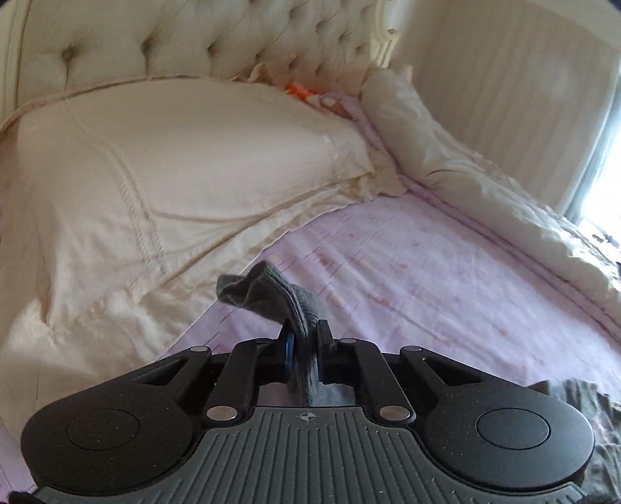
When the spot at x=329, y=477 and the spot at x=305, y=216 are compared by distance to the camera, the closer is the spot at x=329, y=477.
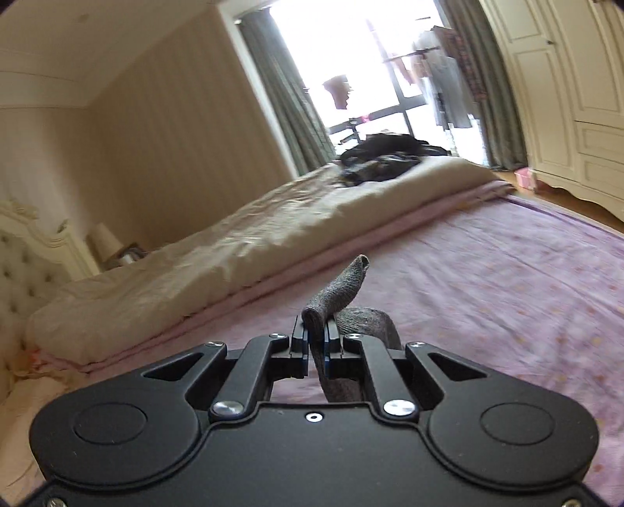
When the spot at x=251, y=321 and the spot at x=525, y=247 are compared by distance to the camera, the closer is the spot at x=525, y=247.
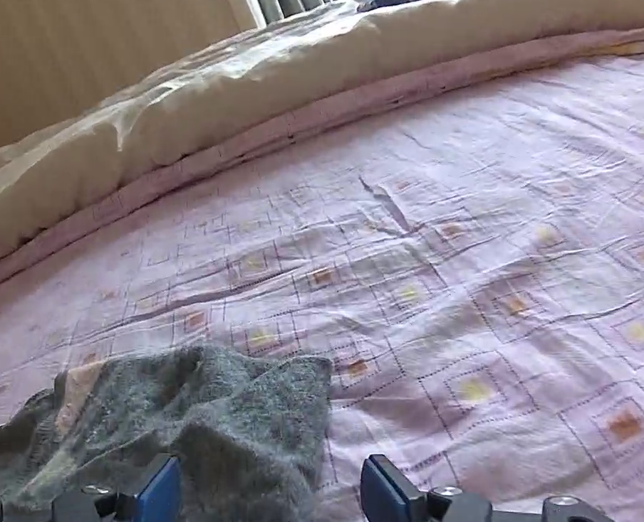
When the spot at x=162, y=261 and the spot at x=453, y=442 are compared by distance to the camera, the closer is the spot at x=453, y=442.
